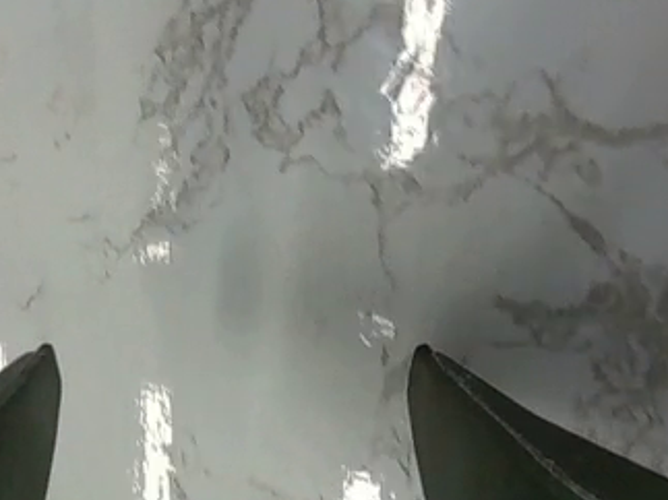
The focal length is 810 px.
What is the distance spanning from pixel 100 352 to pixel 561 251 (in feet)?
0.372

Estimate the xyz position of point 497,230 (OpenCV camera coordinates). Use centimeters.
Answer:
(2.7, -0.3, 14.1)

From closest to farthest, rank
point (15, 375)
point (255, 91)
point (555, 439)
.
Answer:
point (555, 439), point (15, 375), point (255, 91)

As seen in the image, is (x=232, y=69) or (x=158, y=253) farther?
(x=158, y=253)

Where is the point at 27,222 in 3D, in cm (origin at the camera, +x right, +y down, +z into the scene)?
(-7.5, -0.7, 19.3)

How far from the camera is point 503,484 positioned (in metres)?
0.102

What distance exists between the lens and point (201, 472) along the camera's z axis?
191mm

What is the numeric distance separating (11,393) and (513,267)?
0.084m

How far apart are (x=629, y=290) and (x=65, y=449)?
0.151m

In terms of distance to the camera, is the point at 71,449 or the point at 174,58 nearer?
the point at 174,58

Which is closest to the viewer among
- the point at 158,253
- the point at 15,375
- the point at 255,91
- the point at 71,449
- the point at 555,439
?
the point at 555,439

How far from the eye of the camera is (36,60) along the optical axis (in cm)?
17.6

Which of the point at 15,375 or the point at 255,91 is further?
the point at 255,91

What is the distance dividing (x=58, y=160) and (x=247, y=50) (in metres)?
0.059

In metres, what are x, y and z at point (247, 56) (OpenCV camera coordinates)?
(-0.017, -0.036, 0.152)

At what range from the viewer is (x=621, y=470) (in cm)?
9.5

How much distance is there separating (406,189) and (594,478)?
67 millimetres

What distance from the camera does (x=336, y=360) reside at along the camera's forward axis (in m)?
0.163

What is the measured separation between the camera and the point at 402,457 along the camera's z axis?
16.3cm

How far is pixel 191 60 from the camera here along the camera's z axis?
0.158m

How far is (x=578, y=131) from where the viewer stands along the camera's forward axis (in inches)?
5.14

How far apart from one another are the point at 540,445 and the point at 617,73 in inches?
2.29

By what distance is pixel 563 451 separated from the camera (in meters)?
0.100
